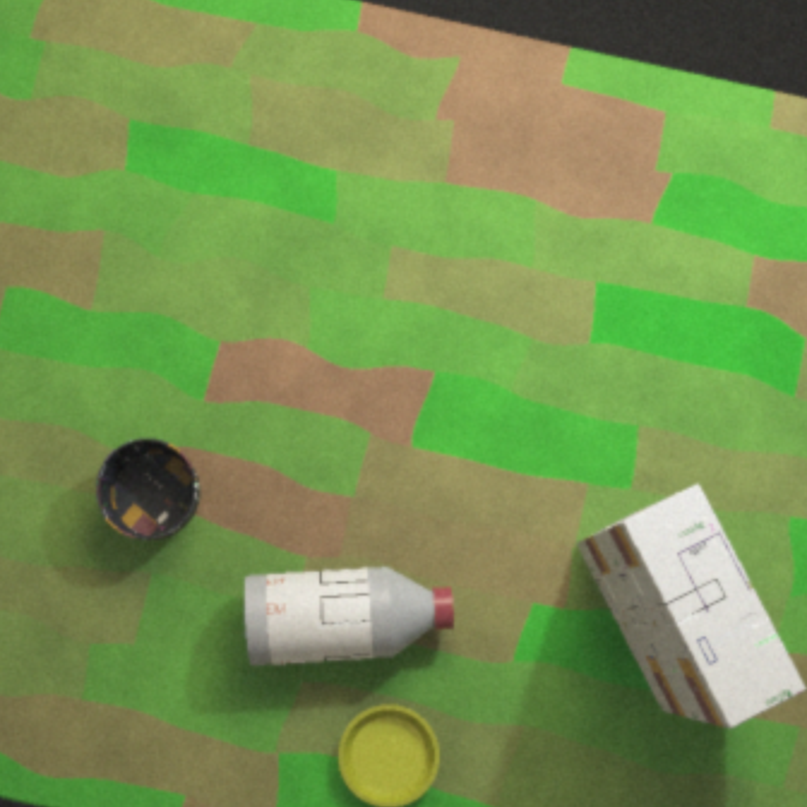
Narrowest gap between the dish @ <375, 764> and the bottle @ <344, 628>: 4 centimetres
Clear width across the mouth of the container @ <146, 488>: 7 centimetres
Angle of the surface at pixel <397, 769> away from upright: 90°
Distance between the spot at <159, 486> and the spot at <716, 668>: 43 centimetres
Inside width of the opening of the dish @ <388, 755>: 6 centimetres
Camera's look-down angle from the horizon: 81°
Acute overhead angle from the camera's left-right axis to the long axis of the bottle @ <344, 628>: 4°
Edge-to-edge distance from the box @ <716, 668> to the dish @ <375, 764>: 15 centimetres
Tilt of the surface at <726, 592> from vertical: 90°
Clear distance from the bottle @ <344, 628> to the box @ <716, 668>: 10 centimetres
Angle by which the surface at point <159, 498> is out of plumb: 90°
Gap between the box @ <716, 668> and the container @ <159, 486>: 27 centimetres
